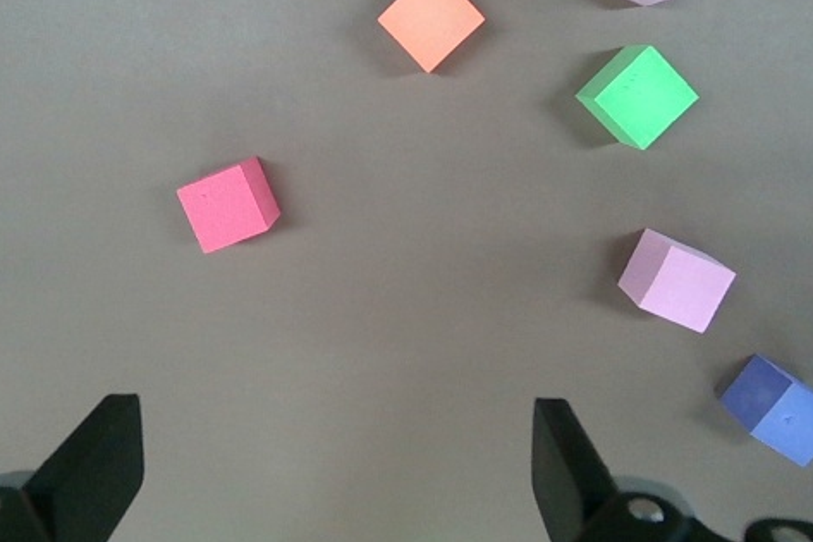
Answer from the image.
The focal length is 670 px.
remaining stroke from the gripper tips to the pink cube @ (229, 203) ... 0.397 m
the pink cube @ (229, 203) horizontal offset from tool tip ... left 0.115 m
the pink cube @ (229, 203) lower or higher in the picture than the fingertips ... higher
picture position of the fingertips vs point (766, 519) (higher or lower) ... higher
